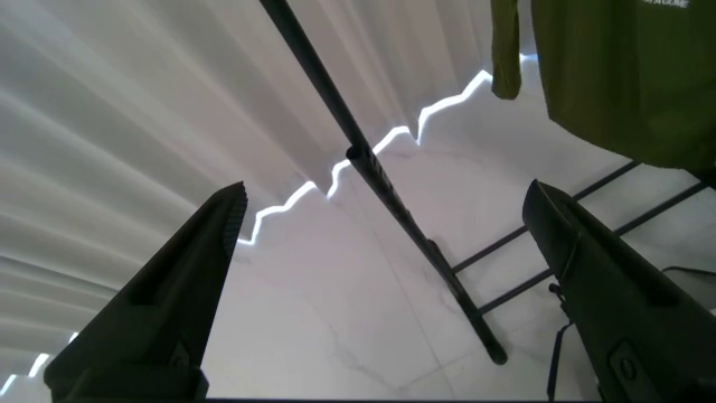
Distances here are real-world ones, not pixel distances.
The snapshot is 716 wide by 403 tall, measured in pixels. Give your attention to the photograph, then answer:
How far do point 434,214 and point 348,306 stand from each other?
423 mm

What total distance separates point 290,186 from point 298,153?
190 millimetres

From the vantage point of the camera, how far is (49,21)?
791 mm

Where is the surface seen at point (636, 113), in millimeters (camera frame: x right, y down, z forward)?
(403, -130, 517)

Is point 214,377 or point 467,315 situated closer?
point 467,315

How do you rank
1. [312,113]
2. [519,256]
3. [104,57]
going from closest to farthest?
[104,57] → [519,256] → [312,113]

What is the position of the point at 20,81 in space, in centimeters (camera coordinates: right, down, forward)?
(-78.8, -28.7, 84.0)

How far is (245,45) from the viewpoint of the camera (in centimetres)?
100.1

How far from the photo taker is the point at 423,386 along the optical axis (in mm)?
1004

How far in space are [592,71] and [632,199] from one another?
67.8 cm

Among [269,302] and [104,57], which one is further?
[269,302]

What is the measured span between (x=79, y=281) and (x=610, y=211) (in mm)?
1784

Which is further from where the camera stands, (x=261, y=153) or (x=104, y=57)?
(x=261, y=153)

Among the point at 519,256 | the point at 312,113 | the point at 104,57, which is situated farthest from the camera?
the point at 312,113

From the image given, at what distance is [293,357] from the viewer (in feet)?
3.925

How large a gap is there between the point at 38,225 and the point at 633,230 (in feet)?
5.734

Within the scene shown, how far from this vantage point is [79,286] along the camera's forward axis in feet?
4.372

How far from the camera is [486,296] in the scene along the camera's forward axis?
3.434ft

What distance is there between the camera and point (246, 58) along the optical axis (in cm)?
103.1

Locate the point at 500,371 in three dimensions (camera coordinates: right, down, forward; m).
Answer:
(0.379, 0.441, 0.947)

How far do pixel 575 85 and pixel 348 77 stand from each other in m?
0.772

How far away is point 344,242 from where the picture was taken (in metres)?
1.327

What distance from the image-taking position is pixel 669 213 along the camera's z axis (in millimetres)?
952
